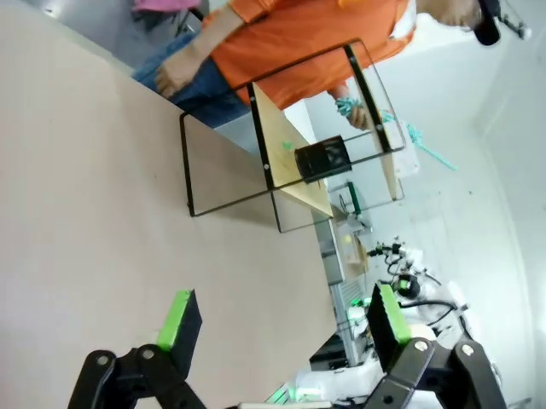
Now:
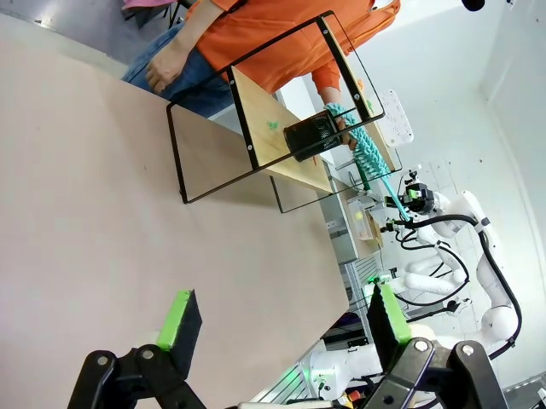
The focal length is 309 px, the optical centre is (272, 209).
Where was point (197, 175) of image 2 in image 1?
[204, 188]
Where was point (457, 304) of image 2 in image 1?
[439, 331]
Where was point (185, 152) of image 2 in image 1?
[194, 163]
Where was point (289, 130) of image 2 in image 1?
[300, 152]
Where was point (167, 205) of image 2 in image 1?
[174, 216]
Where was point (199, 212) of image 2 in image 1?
[203, 225]
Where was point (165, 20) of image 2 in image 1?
[172, 26]
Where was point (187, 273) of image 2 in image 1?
[190, 288]
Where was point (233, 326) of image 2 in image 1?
[230, 344]
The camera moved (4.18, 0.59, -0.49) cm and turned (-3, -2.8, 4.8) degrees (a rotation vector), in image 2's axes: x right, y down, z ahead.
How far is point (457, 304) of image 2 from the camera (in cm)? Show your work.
Same point in image 1: (439, 331)
Lens distortion: too large to triangulate
Estimated depth ≈ 204.2 cm
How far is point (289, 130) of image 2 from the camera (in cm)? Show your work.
Same point in image 1: (300, 152)
Lens distortion: small
With the camera's turn undone = (300, 152) rotated by (3, 2.8, -4.8) degrees = (310, 132)
Parallax in x = 310 − 289 = 21 px
Pixels from centre = 310 − 272 = 38 px
Depth = (focal length × move right − pixels from centre × move ahead) / parallax = (309 × 4.18 − 38 × (-0.49)) / 21 = (1291.62 − (-18.62)) / 21 = 1310.24 / 21 = 62.4 cm
